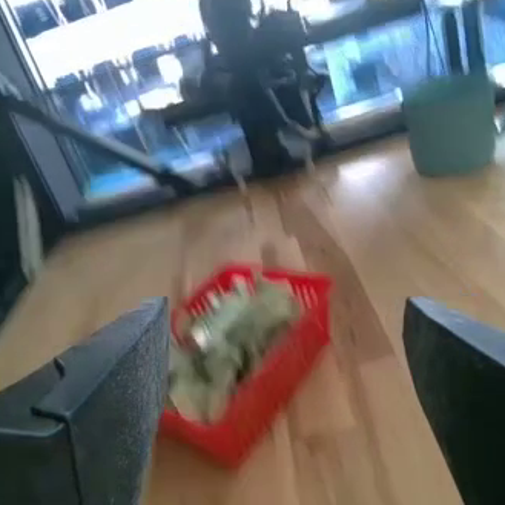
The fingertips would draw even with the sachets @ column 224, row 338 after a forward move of 21 cm.
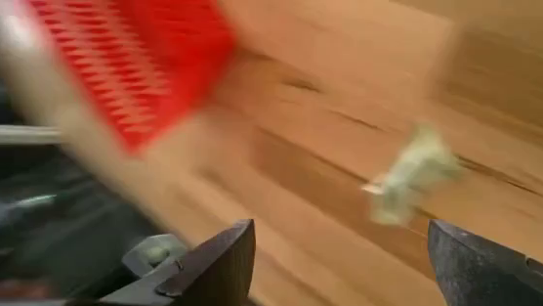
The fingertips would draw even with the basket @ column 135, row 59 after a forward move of 16 cm.
